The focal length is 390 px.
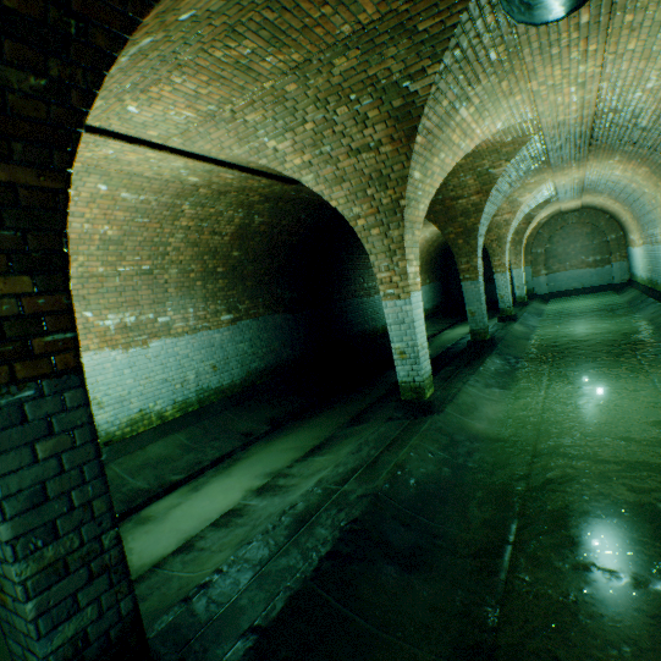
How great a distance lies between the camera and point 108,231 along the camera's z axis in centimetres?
665

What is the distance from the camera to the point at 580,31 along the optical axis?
4.04 meters

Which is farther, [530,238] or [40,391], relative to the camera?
[530,238]

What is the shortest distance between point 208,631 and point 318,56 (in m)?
4.95

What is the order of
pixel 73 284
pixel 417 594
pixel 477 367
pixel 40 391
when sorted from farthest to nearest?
pixel 477 367, pixel 73 284, pixel 417 594, pixel 40 391

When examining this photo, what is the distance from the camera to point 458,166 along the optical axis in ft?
27.4

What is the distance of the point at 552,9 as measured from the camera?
2.24 metres

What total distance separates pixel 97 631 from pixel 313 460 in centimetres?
412

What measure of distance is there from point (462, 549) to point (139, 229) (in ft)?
22.6

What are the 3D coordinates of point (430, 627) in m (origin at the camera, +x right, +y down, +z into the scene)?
(0.69, 2.05, 2.59)

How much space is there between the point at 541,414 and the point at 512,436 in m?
1.19

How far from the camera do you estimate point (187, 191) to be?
23.0ft

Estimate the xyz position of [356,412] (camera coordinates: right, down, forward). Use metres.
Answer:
(0.57, 1.78, 8.37)

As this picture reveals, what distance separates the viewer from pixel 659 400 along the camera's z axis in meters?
5.86

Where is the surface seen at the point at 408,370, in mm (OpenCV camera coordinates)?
(1227, 637, 6004)

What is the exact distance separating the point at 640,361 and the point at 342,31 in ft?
26.6

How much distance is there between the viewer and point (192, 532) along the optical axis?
481 centimetres

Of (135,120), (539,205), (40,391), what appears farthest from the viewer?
(539,205)

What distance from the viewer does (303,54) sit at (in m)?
3.91

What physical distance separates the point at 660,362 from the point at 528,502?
553cm

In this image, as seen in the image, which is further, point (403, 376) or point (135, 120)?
point (403, 376)

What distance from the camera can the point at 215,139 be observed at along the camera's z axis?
5.24 meters
